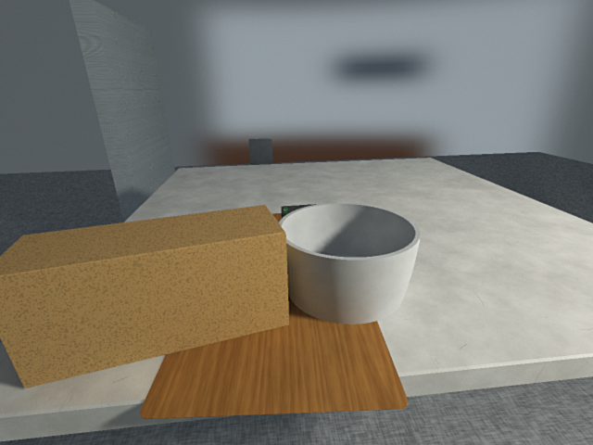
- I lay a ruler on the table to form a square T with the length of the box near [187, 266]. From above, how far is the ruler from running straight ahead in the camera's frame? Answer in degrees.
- about 18 degrees
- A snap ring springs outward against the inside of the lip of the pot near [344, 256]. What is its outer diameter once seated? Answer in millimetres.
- about 147 mm
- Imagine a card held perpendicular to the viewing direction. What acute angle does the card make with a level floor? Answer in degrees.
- about 67 degrees
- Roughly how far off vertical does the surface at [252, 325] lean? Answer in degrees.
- about 0 degrees
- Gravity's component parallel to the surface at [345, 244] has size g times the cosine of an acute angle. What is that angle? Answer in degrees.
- about 9 degrees
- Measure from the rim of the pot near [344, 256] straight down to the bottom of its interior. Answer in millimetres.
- about 73 mm
